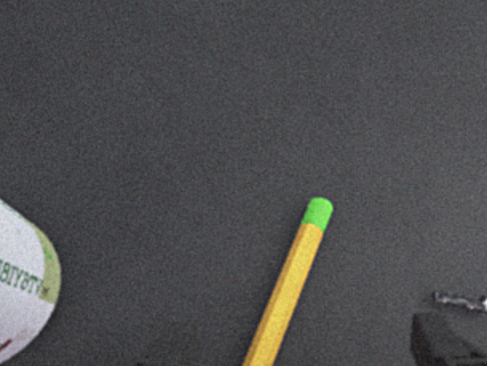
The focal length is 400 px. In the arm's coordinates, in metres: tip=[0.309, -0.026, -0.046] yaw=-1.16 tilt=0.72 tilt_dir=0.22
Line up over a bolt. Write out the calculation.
Bolt: at (465, 301)
Where the gripper would land, going straight down: (293, 342)
Gap right in the image ≈ 0.080 m
Gap up in the image ≈ 0.016 m
Image right, in the arm's axes = (cos(yaw), sin(yaw)) = (cos(-1.16), sin(-1.16)) = (0.399, -0.917)
Image up, in the arm's axes = (-sin(yaw), cos(yaw)) = (0.917, 0.399)
Move = gap right · image right + gap up · image up = 0.080 · (0.399, -0.917) + 0.016 · (0.917, 0.399) = (0.047, -0.067) m
Target = tip + move = (0.309, -0.026) + (0.047, -0.067) = (0.356, -0.093) m
Length of the move = √(0.047² + (-0.067)²) = 0.082 m
Lined up before the move (within 0.02 m)? 0.082 ≥ 0.02, so no
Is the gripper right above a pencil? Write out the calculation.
Pencil: at (257, 362)
Where the gripper would land, going straight down: (293, 342)
Gap right in the image ≈ -0.016 m
Gap up in the image ≈ -0.008 m
Image right, in the arm's axes = (cos(yaw), sin(yaw)) = (cos(-1.16), sin(-1.16)) = (0.399, -0.917)
Image up, in the arm's axes = (-sin(yaw), cos(yaw)) = (0.917, 0.399)
Move = gap right · image right + gap up · image up = -0.016 · (0.399, -0.917) + (-0.008) · (0.917, 0.399) = (-0.014, 0.011) m
Target = tip + move = (0.309, -0.026) + (-0.014, 0.011) = (0.295, -0.015) m
Length of the move = √((-0.014)² + 0.011²) = 0.018 m
Lined up (within 0.02 m)? 0.018 < 0.02, so yes
